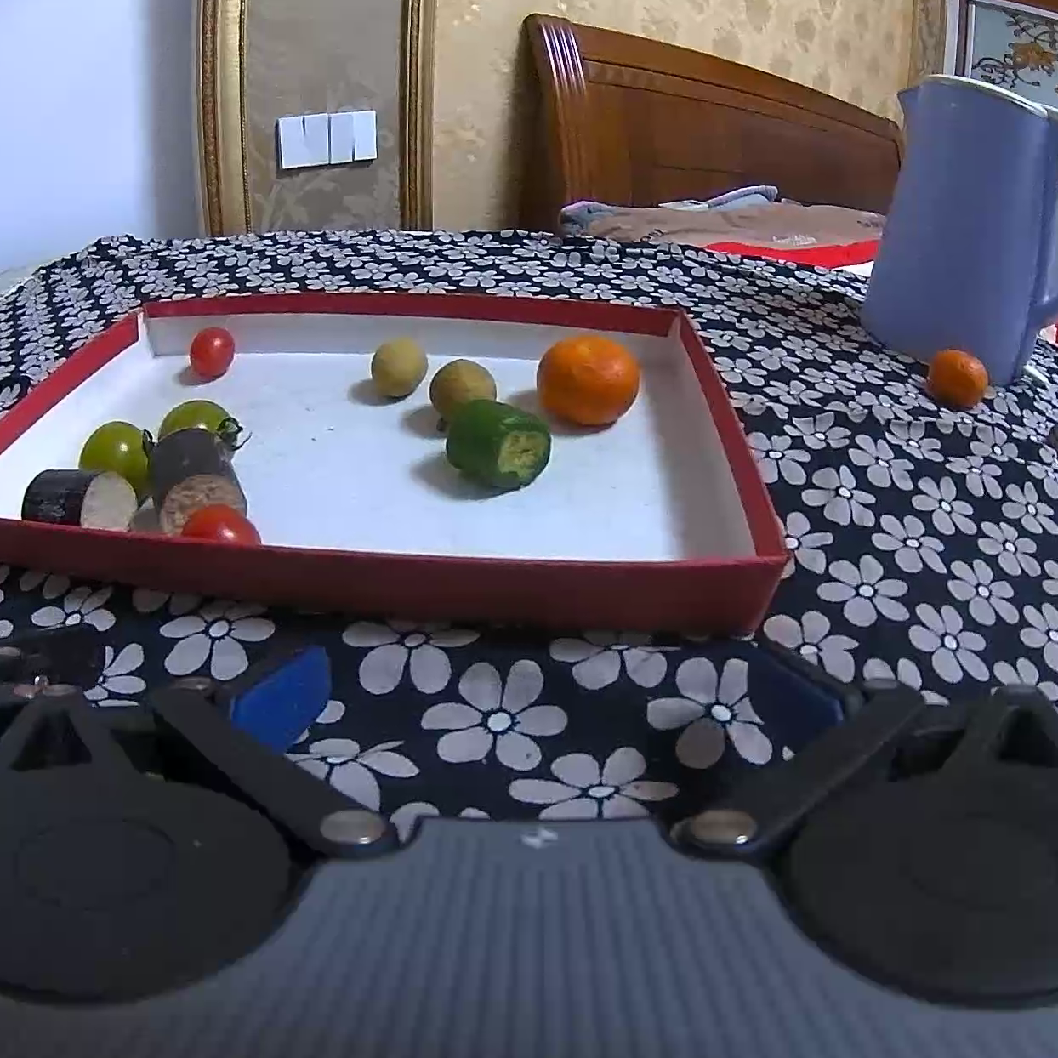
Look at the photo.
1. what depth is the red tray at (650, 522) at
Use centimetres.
23.3 centimetres
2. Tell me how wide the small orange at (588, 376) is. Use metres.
0.044 metres
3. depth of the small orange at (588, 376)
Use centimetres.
26.3 centimetres
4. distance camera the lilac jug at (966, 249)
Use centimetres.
36.6 centimetres
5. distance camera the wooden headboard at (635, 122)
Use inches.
47.1 inches
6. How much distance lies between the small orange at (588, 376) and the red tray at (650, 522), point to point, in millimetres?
70 millimetres
